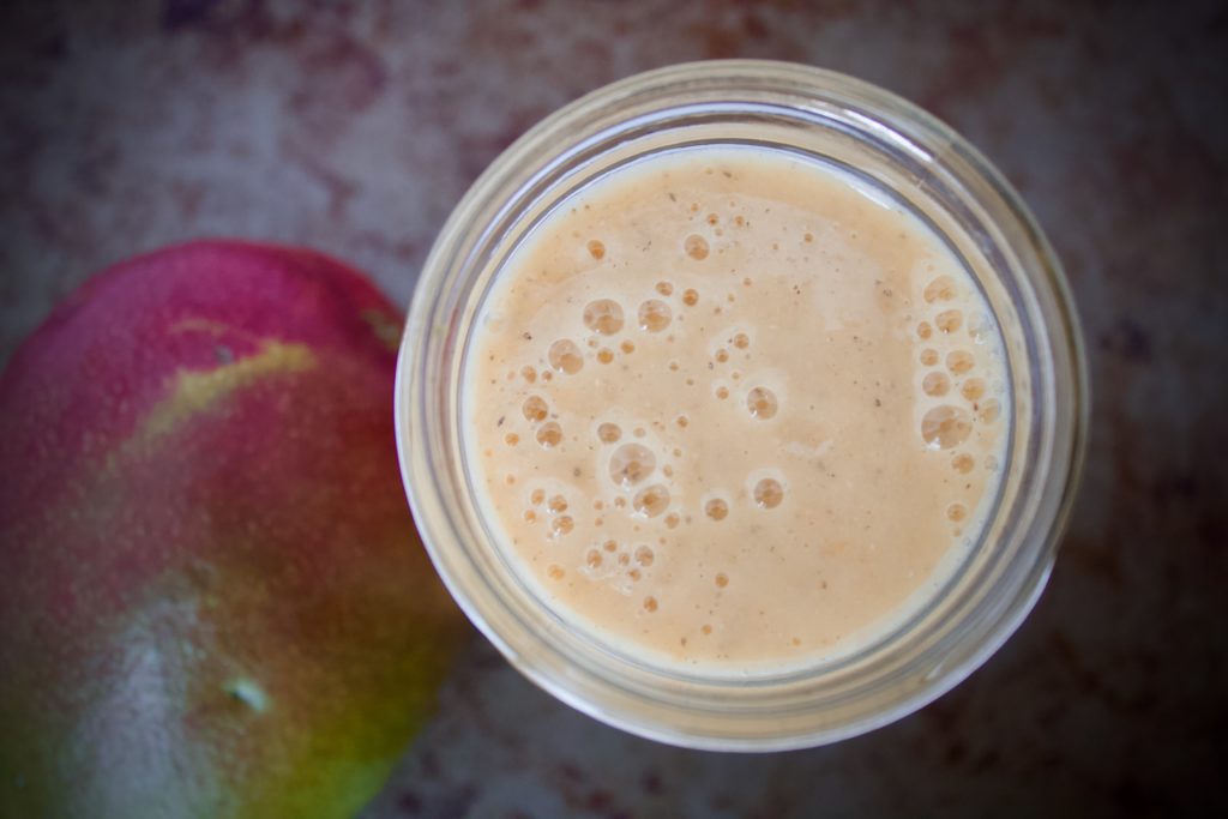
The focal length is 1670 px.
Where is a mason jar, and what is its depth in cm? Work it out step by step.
Pixel: (921, 193)
Endpoints: (710, 65), (799, 744)
Span in the image = √((799 - 710)² + (744 - 65)²) = 685 px
Physical span ≈ 8.1 cm
Depth = focal length · physical span / span in the image = 1670 · 8.1 / 685 = 19.7 cm
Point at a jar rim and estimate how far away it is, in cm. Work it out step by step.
Pixel: (445, 355)
Endpoints: (636, 733), (794, 65)
Span in the image = √((794 - 636)² + (733 - 65)²) = 686 px
Physical span ≈ 8.1 cm
Depth = focal length · physical span / span in the image = 1670 · 8.1 / 686 = 19.7 cm
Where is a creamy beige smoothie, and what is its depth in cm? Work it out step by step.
Pixel: (734, 409)
Endpoints: (462, 375), (1004, 446)
Span in the image = √((1004 - 462)² + (446 - 375)²) = 547 px
Physical span ≈ 6.4 cm
Depth = focal length · physical span / span in the image = 1670 · 6.4 / 547 = 19.5 cm
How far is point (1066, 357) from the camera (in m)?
0.196
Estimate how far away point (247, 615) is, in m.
0.210
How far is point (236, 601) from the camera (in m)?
0.210
